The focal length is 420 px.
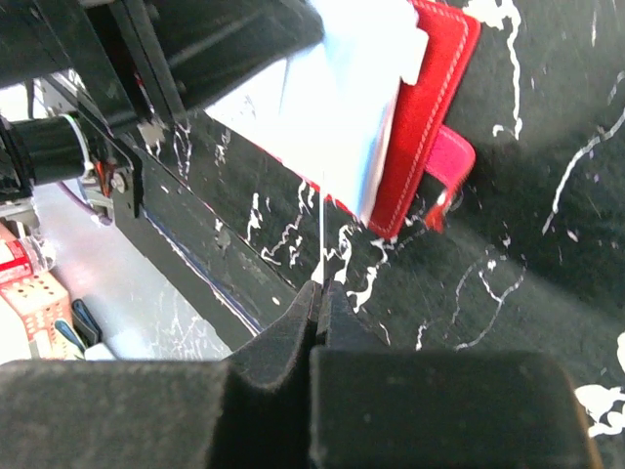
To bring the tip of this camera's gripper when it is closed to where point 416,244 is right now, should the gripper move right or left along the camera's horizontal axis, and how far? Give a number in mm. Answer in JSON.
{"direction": "right", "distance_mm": 48}

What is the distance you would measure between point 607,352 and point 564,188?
0.224 ft

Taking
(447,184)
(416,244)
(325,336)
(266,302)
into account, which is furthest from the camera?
(266,302)

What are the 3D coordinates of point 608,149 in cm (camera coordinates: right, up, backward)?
(10.1, 2.9, -13.7)

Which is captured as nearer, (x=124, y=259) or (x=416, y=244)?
(x=416, y=244)

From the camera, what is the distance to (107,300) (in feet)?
2.013

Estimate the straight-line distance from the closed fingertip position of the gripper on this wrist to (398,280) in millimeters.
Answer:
84

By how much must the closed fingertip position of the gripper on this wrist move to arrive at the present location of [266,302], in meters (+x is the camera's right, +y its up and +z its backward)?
(-0.038, -0.032, -0.174)

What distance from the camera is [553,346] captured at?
172 mm

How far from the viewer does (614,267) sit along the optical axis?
146 mm

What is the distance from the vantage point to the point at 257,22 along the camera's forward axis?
0.171 meters

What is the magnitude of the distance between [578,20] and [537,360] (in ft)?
0.476

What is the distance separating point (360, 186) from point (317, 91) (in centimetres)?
5.1

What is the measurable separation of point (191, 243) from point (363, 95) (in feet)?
0.781

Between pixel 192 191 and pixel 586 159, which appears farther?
pixel 192 191

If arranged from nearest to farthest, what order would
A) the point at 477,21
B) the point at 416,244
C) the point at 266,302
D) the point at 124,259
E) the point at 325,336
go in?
1. the point at 325,336
2. the point at 477,21
3. the point at 416,244
4. the point at 266,302
5. the point at 124,259

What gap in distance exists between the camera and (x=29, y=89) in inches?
20.22

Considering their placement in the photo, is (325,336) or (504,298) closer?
(325,336)

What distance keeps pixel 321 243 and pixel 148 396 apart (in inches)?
8.53

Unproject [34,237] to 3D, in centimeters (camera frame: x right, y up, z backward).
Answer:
(-46.7, -0.6, -74.5)

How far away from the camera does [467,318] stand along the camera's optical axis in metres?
0.199

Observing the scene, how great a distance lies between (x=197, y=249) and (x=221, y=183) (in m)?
0.087

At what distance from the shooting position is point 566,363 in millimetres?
171

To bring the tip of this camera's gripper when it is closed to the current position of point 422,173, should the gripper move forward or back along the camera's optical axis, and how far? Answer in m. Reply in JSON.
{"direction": "forward", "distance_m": 0.041}

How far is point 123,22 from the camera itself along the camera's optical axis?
0.444 feet

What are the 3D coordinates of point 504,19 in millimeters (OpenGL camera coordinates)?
(69, 78, -147)

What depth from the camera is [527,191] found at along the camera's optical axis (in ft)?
0.524
